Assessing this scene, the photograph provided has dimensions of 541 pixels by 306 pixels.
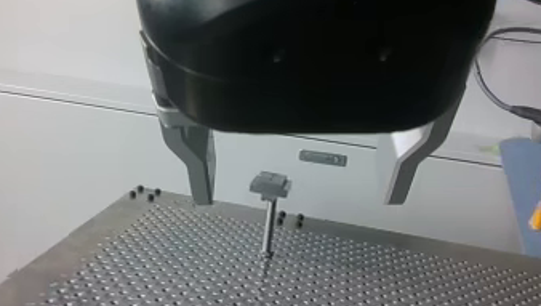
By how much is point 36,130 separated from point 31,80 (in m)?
0.17

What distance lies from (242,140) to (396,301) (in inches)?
29.15

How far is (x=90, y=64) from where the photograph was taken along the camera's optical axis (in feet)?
5.00

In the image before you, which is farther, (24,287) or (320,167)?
(320,167)

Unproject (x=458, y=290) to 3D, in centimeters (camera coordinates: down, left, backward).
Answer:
(17.2, -23.4, -60.5)

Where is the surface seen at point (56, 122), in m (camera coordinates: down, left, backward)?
(-0.082, 0.580, -1.319)

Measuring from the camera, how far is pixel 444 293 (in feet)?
1.95

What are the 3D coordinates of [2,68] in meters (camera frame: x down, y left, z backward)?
(-0.271, 0.859, -1.562)

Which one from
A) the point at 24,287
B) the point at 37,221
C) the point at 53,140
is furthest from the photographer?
the point at 37,221

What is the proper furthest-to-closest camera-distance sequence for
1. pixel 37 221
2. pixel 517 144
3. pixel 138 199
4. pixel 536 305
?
pixel 37 221 > pixel 517 144 > pixel 138 199 > pixel 536 305

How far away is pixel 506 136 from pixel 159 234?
41.72 inches

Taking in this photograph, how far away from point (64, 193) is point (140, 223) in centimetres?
81.1

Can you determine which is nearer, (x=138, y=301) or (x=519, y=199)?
(x=138, y=301)

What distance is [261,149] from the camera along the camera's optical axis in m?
1.24

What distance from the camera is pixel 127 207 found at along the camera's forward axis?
2.391 ft

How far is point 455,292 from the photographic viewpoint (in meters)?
0.60

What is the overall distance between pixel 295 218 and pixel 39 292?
393 mm

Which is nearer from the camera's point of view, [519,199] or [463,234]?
[519,199]

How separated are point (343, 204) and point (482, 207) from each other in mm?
327

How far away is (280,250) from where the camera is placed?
64.9 cm

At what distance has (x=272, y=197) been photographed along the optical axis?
0.56 m

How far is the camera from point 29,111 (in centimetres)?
132.4

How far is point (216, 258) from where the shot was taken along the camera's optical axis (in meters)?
0.61
